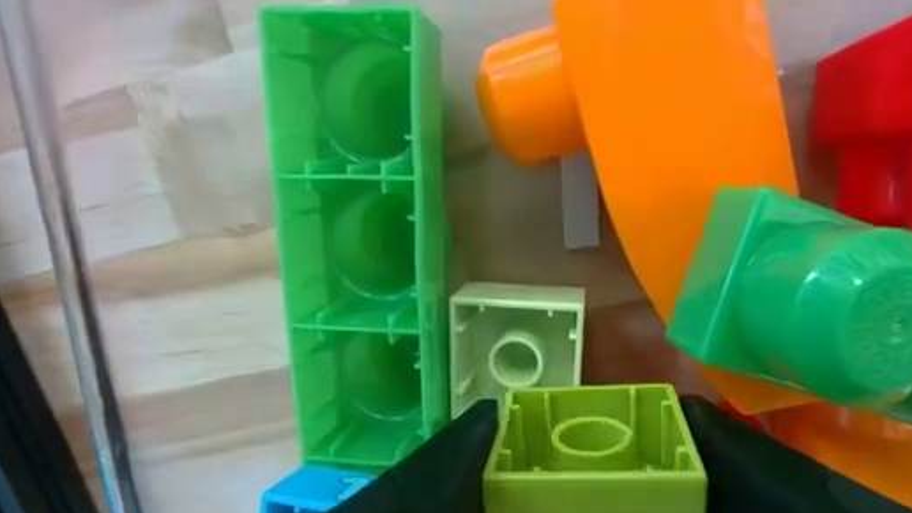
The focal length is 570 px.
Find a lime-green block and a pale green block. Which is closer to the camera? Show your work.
Lime-green block: at (594, 476), depth: about 8.2 cm
Pale green block: at (516, 322), depth: about 13.6 cm
Depths: 8.2 < 13.6
Closer: lime-green block
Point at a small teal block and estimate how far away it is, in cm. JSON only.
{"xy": [319, 485], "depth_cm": 12.2}
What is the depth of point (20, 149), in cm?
16.7
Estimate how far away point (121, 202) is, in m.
0.17
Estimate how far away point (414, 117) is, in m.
0.11
